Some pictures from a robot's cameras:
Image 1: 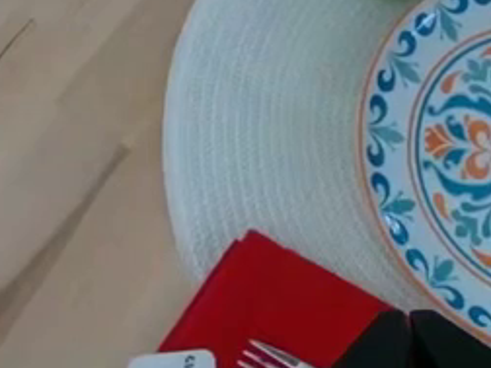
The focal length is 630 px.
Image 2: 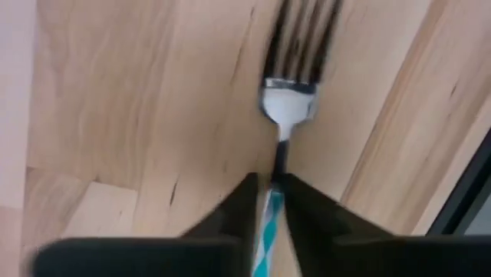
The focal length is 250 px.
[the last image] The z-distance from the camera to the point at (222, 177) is 0.096 meters.
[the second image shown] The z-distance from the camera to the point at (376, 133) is 0.094 meters.
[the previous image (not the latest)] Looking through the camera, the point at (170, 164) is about 0.304 meters away.
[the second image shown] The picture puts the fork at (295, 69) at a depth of 0.084 meters.
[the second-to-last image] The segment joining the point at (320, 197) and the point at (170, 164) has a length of 0.071 meters.
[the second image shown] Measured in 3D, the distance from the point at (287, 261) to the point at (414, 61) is 0.095 meters.
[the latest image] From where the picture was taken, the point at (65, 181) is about 0.092 meters away.
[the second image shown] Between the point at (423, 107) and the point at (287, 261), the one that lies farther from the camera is the point at (287, 261).
